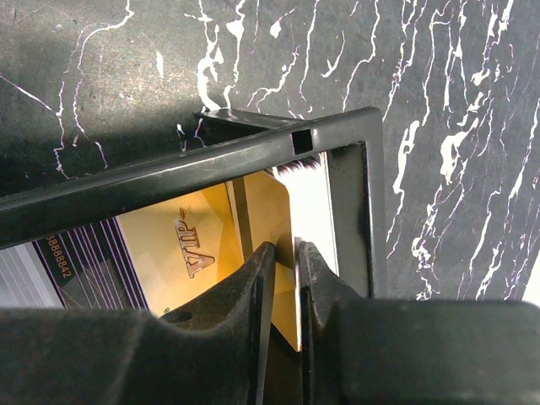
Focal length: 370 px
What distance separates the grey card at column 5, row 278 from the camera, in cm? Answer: 15 centimeters
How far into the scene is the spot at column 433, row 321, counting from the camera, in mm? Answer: 31 millimeters
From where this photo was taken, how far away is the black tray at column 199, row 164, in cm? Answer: 10 centimeters
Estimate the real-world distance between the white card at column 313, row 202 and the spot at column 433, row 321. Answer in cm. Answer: 11 centimeters
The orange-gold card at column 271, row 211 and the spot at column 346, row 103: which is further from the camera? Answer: the spot at column 346, row 103
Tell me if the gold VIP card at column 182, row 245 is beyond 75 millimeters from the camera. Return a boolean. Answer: true
